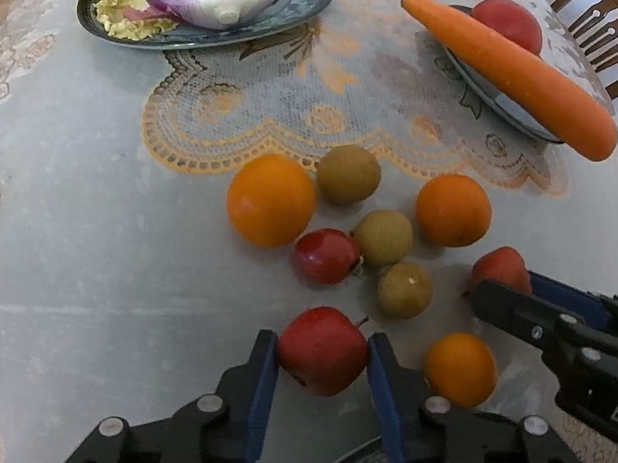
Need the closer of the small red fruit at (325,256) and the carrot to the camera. The small red fruit
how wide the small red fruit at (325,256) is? 0.9 inches
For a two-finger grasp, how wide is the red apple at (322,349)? 1.2 inches
